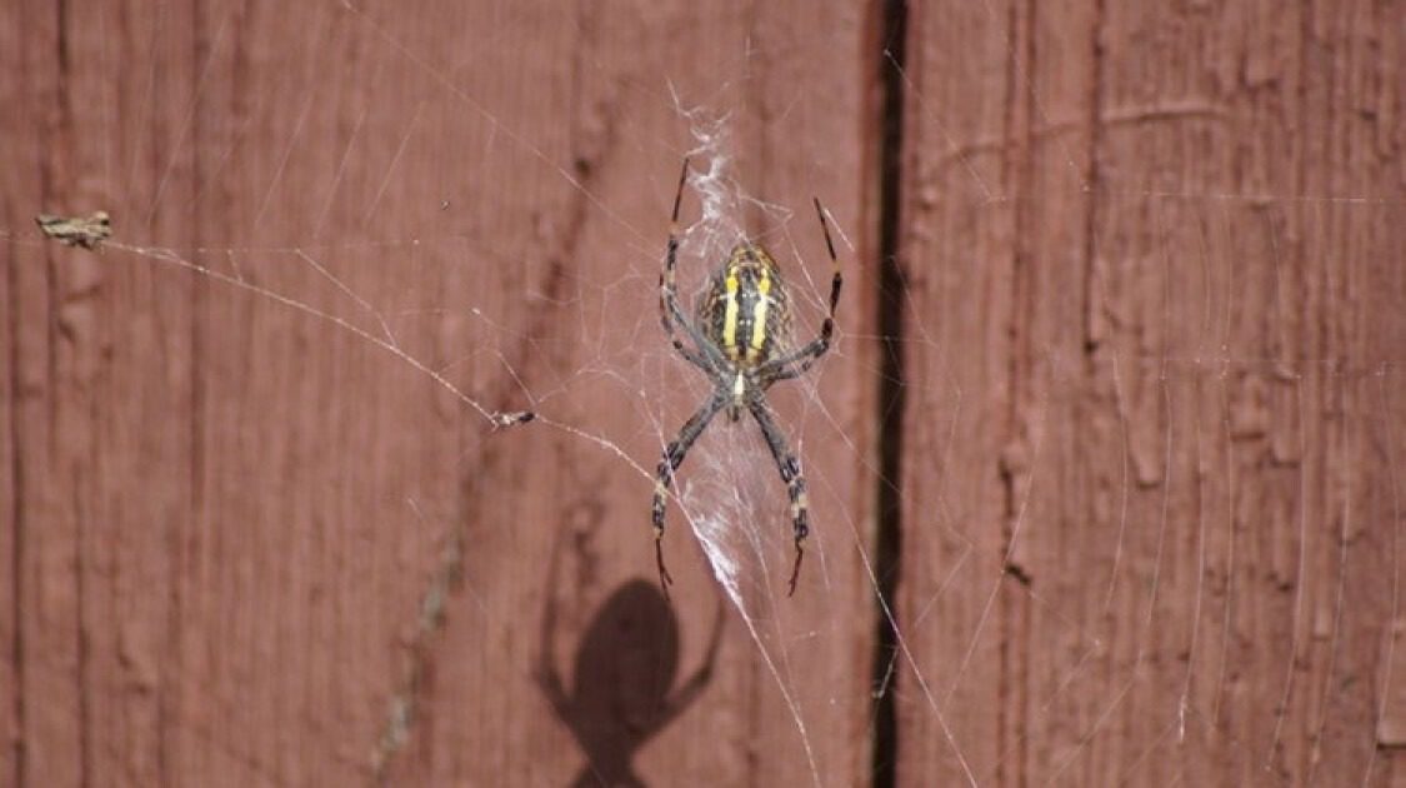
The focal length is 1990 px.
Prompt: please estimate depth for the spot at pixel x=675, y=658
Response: The spot at pixel x=675, y=658 sits about 17.0 centimeters away.

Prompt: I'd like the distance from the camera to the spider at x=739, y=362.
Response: I'd estimate 21.2 centimeters.

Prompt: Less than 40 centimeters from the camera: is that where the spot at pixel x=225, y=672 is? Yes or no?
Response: Yes.

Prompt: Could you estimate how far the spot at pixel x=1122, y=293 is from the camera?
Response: I'd estimate 17.2 centimeters.

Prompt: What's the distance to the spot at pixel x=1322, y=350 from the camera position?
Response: Approximately 17.4 centimeters.

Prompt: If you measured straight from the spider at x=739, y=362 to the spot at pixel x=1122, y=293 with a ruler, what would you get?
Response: Roughly 5.2 centimeters in a straight line.

